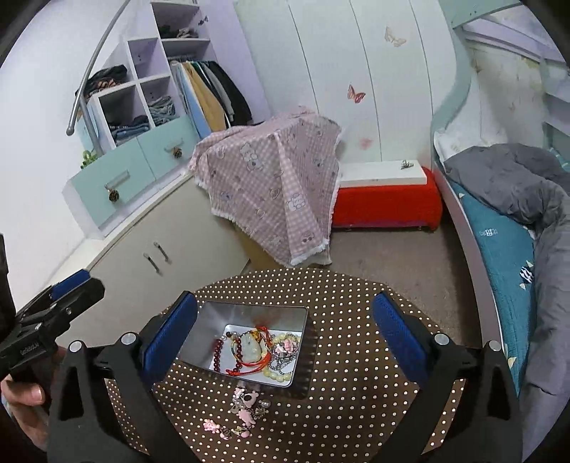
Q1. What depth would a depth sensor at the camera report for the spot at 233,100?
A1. 121.0 cm

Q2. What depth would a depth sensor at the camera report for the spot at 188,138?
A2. 103.1 cm

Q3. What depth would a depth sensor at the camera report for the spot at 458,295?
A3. 83.0 cm

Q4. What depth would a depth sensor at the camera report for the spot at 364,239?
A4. 138.0 cm

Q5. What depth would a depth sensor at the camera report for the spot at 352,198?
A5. 127.3 cm

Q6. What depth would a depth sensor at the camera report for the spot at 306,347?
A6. 20.7 cm

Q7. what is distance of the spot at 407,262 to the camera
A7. 112.2 cm

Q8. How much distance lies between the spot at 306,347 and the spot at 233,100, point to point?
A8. 143.5 cm

